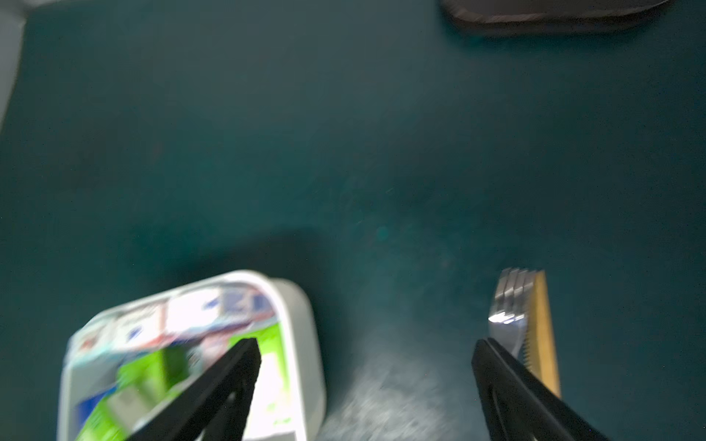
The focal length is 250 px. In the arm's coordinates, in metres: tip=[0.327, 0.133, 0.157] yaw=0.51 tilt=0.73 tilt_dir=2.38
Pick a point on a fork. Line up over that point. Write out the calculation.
Fork: pixel (510, 305)
Spot straight below the gripper: (401, 313)
Offset right in the picture ≈ 0.094 m
Offset up in the picture ≈ 0.009 m
Picture right, in the arm's axes = (cos(yaw), sin(yaw)) = (cos(0.51), sin(0.51)) = (0.873, 0.488)
Picture up, in the arm's axes = (-sin(yaw), cos(yaw)) = (-0.488, 0.873)
Move = offset right × picture right + offset up × picture up = 0.094 × (0.873, 0.488) + 0.009 × (-0.488, 0.873) = (0.078, 0.054) m
Goal = tip + move = (0.327, 0.133) + (0.078, 0.054) = (0.405, 0.187) m
Distance to move = √(0.078² + 0.054²) = 0.095 m
Lined up to begin with (within 0.02 m)? 0.095 ≥ 0.02, so no
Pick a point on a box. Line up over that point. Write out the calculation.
Box: pixel (304, 324)
Spot straight below the gripper: (401, 313)
Offset right in the picture ≈ -0.084 m
Offset up in the picture ≈ -0.009 m
Picture right, in the arm's axes = (cos(yaw), sin(yaw)) = (cos(0.51), sin(0.51)) = (0.873, 0.488)
Picture up, in the arm's axes = (-sin(yaw), cos(yaw)) = (-0.488, 0.873)
Move = offset right × picture right + offset up × picture up = -0.084 × (0.873, 0.488) + (-0.009) × (-0.488, 0.873) = (-0.069, -0.049) m
Goal = tip + move = (0.327, 0.133) + (-0.069, -0.049) = (0.258, 0.084) m
Distance to move = √((-0.069)² + (-0.049)²) = 0.085 m
Lined up to begin with (within 0.02 m)? 0.085 ≥ 0.02, so no
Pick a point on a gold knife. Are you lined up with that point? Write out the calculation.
Gold knife: pixel (541, 324)
Spot straight below the gripper: (401, 313)
Offset right in the picture ≈ 0.117 m
Offset up in the picture ≈ -0.005 m
Picture right, in the arm's axes = (cos(yaw), sin(yaw)) = (cos(0.51), sin(0.51)) = (0.873, 0.488)
Picture up, in the arm's axes = (-sin(yaw), cos(yaw)) = (-0.488, 0.873)
Move = offset right × picture right + offset up × picture up = 0.117 × (0.873, 0.488) + (-0.005) × (-0.488, 0.873) = (0.105, 0.053) m
Goal = tip + move = (0.327, 0.133) + (0.105, 0.053) = (0.432, 0.186) m
Distance to move = √(0.105² + 0.053²) = 0.118 m
Lined up (within 0.02 m)? 0.118 ≥ 0.02, so no
